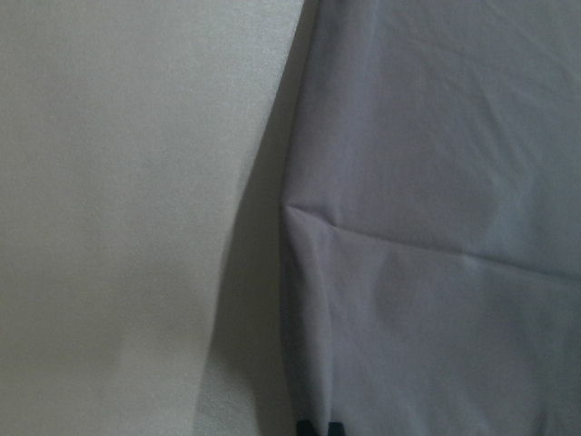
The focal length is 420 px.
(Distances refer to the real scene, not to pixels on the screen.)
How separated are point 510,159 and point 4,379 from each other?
0.290 metres

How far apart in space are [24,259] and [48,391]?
4.5 cm

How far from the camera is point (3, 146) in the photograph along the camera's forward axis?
14.0 centimetres

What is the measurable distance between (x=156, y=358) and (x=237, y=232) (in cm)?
5.8

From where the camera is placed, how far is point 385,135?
0.222 meters

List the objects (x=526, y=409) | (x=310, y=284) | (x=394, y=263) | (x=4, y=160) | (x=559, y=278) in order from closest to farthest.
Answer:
(x=4, y=160) < (x=310, y=284) < (x=394, y=263) < (x=526, y=409) < (x=559, y=278)

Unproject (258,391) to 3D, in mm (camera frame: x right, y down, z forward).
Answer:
(-14, 73, 180)

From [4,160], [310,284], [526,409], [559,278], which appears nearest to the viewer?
[4,160]

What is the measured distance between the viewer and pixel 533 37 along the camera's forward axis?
0.973ft

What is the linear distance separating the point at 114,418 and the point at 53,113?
111 millimetres

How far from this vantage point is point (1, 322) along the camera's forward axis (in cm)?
13.7

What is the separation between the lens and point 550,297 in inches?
11.39

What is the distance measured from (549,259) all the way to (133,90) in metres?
0.282

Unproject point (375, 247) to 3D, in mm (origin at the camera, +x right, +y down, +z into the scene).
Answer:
(43, 14, 214)

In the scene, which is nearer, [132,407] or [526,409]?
[132,407]

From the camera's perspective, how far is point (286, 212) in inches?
7.38

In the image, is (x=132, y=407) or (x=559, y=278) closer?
(x=132, y=407)

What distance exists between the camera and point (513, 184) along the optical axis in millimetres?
275

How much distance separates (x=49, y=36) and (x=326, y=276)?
5.70 inches

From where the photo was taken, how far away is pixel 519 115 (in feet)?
0.930

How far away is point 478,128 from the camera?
0.856 ft

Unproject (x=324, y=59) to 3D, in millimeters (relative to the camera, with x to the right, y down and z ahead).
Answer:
(16, -77, 202)

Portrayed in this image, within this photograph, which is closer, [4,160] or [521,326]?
[4,160]
